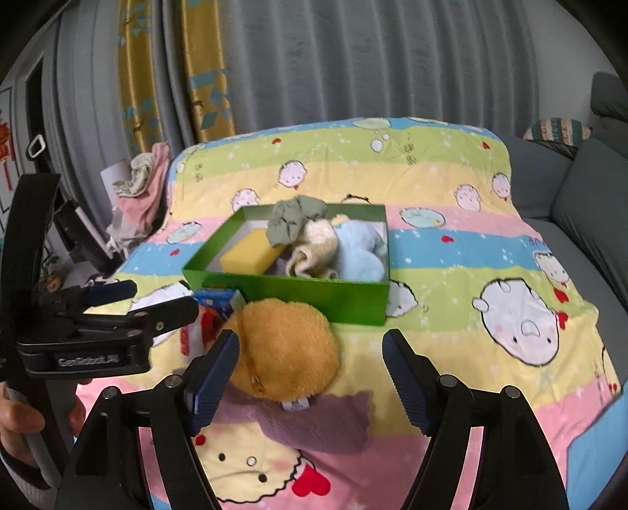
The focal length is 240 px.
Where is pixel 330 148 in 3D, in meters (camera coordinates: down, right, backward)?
(-0.299, 0.046, -0.547)

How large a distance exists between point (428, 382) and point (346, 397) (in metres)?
0.16

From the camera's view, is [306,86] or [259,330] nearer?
[259,330]

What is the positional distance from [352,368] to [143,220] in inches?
27.63

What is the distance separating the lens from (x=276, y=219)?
316 mm

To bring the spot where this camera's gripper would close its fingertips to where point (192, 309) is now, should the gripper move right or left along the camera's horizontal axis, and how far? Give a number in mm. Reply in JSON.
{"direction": "left", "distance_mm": 80}

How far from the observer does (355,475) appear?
0.475 feet

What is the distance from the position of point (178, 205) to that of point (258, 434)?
655mm

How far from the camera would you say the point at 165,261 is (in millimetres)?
472

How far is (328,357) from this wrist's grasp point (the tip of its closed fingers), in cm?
11.0

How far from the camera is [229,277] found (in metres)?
0.28

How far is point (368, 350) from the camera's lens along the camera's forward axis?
256 mm

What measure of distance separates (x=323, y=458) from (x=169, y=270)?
1.449ft

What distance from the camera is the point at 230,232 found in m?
0.42

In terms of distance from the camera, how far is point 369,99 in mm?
792

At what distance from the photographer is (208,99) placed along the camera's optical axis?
80.8 cm

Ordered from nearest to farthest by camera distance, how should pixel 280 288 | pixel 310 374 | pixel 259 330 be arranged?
pixel 310 374 < pixel 259 330 < pixel 280 288

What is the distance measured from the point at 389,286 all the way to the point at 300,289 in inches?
3.74

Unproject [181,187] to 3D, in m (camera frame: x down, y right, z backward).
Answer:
(-0.240, -0.386, -0.614)

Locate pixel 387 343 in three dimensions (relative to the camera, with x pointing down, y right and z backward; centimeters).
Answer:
(3.5, 3.5, -10.6)

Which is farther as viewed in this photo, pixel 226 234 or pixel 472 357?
pixel 226 234

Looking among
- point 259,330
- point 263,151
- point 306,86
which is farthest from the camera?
point 306,86

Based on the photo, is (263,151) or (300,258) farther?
(263,151)

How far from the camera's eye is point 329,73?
2.409 ft

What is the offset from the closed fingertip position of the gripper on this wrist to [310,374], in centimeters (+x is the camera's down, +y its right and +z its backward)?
(6.0, -0.2, -7.9)

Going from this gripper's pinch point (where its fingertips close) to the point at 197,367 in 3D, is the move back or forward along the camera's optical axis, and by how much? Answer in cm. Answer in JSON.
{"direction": "back", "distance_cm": 4.9}

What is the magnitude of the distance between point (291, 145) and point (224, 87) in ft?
2.09
